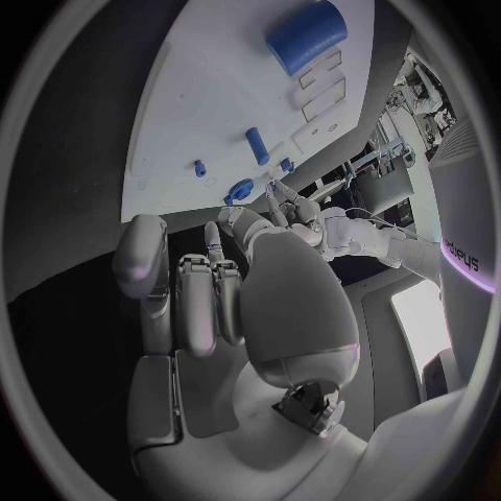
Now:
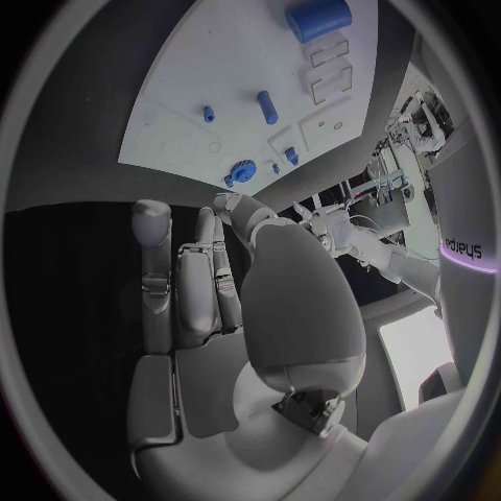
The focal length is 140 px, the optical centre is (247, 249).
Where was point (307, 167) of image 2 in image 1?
[304, 165]
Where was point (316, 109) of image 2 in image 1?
[309, 123]
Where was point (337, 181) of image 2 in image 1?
[337, 164]
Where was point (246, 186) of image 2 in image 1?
[245, 200]
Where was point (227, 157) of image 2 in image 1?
[223, 184]
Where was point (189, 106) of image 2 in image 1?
[179, 166]
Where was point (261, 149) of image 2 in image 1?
[256, 168]
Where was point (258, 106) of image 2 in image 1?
[247, 143]
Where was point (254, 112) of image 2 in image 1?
[243, 146]
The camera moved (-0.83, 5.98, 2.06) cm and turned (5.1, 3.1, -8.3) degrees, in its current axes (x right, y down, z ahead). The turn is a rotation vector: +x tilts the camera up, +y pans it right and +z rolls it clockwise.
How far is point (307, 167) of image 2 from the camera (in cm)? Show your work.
In image 1: (304, 165)
Lens distortion: too large to triangulate
Depth by eye ≈ 39.7 cm
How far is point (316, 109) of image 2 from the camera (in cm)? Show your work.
In image 1: (309, 123)
Lens distortion: too large to triangulate
Depth by eye ≈ 18.5 cm
